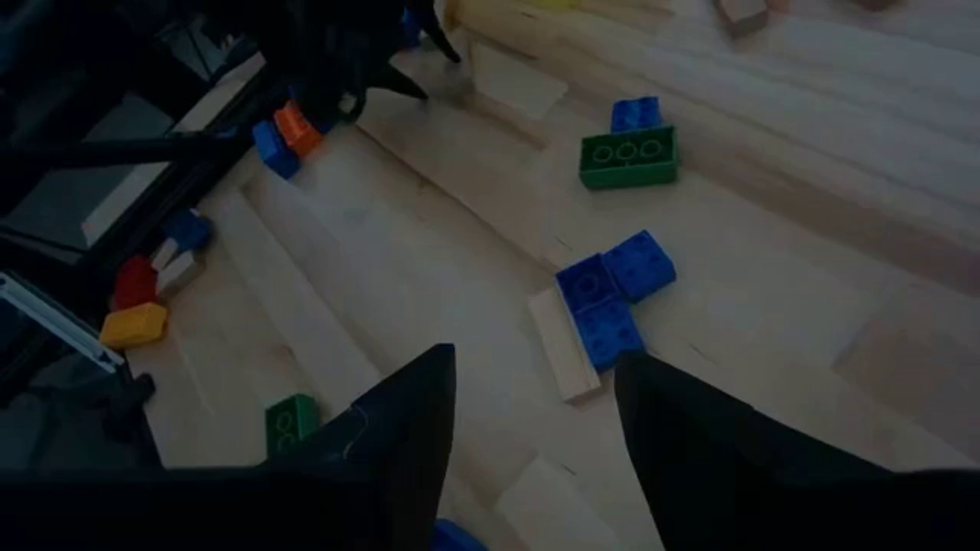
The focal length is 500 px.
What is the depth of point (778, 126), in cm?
32.5
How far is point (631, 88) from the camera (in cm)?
38.8
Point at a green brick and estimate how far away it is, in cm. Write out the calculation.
Location: (628, 159)
Opposite edges: (581, 164), (676, 153)
Size in pixels = sqrt((676 - 581)^2 + (164 - 153)^2) = 96 px
Physical size: about 6.3 cm
Distance = focal length * physical size / size in pixels = 500 * 6.3 / 96 = 32.8 cm
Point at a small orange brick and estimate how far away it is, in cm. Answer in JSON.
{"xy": [300, 136], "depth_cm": 51.1}
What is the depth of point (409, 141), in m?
0.467
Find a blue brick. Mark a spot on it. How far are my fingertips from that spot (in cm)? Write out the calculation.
Where the fingertips would meet: at (543, 362), depth: about 10.9 cm
Blue brick: at (637, 262), depth: about 30.3 cm
Forward = object depth - fingertip depth = 30.3 - 10.9 = 19.4 cm
Right of the fingertips: about 7.6 cm
Down from the fingertips: about -2.8 cm
Straight-line distance = sqrt(forward^2 + right^2 + down^2) = sqrt(19.4^2 + 7.6^2 + (-2.8)^2) = 21.0 cm
